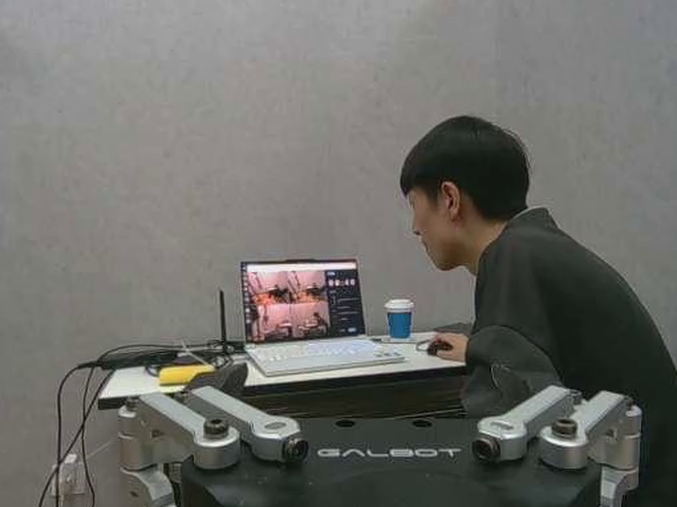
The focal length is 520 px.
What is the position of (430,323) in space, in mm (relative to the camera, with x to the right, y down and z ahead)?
(318, 240, 1787)

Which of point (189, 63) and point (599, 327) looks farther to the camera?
point (189, 63)

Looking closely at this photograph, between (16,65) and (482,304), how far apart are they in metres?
1.460

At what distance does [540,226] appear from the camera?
0.758 m

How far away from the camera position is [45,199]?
146.9cm

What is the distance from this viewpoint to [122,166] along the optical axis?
5.006 feet

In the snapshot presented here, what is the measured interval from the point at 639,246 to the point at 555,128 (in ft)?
1.567

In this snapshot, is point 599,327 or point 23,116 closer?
point 599,327

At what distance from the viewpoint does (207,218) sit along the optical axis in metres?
1.590

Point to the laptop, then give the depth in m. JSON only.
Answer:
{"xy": [305, 301], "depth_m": 1.465}

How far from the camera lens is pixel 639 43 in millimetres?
1275

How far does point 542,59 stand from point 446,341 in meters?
0.973

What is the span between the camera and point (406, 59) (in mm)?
1773

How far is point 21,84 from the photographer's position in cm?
145.5

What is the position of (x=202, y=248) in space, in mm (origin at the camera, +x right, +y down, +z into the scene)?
(-413, -14, 1586)

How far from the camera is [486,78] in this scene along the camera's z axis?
6.096 ft

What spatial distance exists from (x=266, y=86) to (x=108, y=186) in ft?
1.859

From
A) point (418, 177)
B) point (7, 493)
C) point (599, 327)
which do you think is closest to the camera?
point (599, 327)
